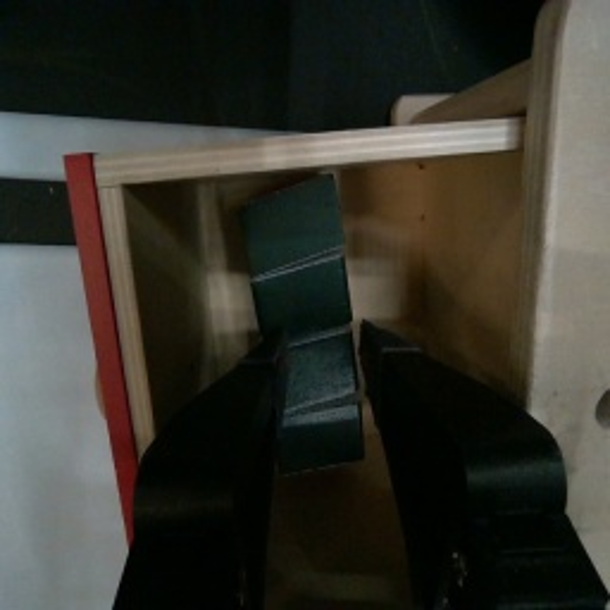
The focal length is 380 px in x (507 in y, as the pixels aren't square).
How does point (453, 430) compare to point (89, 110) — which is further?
point (89, 110)

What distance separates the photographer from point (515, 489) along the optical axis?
0.071 m

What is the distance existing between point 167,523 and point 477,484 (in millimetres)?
59

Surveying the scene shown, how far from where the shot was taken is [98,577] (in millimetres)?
194

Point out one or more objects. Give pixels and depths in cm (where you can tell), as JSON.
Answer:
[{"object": "dark sushi roll", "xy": [306, 310], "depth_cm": 13.7}, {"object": "open drawer", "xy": [167, 287]}]

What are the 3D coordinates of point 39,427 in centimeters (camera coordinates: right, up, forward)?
(-12.9, -4.5, 17.8)

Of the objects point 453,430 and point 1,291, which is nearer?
point 453,430

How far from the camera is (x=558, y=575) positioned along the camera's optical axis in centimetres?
6.4

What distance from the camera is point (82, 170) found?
0.085 m

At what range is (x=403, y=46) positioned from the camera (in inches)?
6.86

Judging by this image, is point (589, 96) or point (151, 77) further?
point (151, 77)

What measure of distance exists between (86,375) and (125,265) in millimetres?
112

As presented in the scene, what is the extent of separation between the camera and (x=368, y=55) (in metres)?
0.173

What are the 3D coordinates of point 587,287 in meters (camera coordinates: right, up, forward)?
(0.065, 0.003, 0.086)

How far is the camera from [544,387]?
9.0cm

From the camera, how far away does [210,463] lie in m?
0.072

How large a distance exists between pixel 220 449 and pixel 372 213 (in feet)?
0.418

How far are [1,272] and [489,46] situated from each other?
24.0 cm
